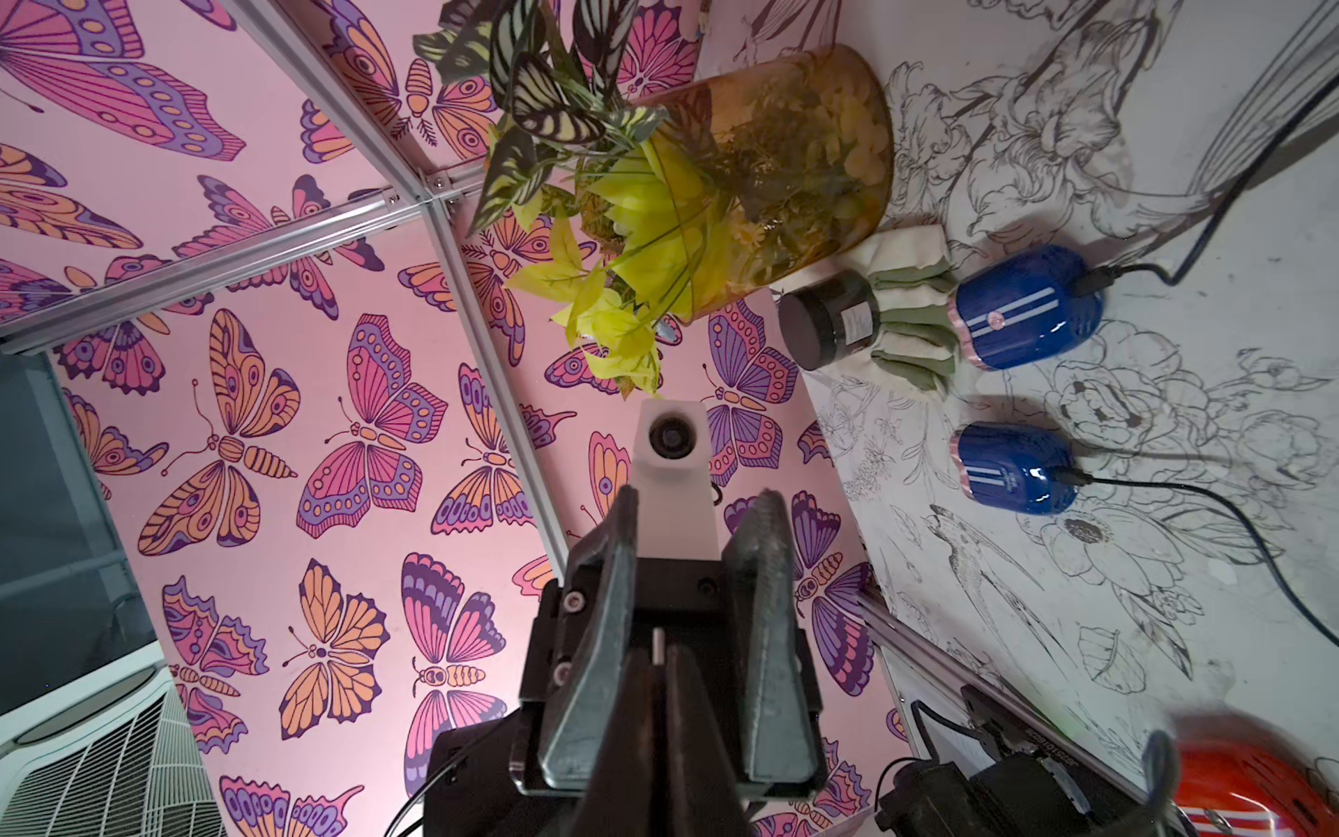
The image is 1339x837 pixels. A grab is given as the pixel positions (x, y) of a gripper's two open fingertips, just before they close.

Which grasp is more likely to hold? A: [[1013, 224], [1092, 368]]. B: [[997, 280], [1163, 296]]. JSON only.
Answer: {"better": "A", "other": "finger_hits_object"}

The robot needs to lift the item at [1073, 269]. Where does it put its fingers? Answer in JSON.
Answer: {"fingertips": [[1037, 218], [1104, 360]]}

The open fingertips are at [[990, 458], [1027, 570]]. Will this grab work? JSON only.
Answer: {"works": false, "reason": "finger_hits_object"}

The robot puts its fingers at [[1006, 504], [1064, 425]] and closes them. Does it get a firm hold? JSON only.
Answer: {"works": true}

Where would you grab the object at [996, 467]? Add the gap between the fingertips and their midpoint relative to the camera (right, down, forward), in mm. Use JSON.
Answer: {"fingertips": [[996, 392], [1043, 523]], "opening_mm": 88, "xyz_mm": [240, 30, 311]}

